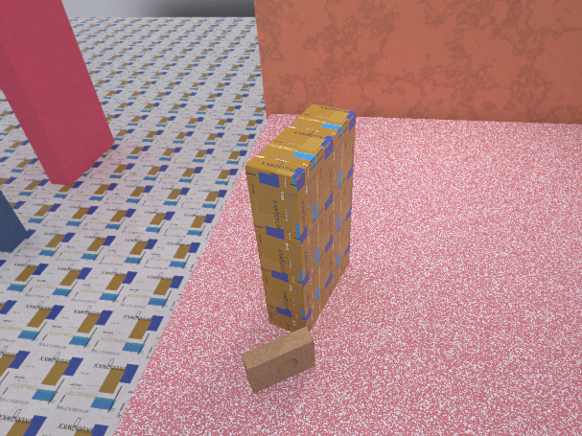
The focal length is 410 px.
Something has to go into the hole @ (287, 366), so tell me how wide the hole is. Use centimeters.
2.8 centimetres
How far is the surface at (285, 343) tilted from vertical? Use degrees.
90°
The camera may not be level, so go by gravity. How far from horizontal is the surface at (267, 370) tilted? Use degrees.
90°
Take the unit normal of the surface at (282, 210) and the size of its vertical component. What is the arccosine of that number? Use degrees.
90°
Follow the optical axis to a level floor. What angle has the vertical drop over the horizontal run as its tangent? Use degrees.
39°
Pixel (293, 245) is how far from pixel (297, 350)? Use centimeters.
12.8 centimetres
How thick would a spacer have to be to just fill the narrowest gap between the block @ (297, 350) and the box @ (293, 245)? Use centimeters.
2.2 centimetres
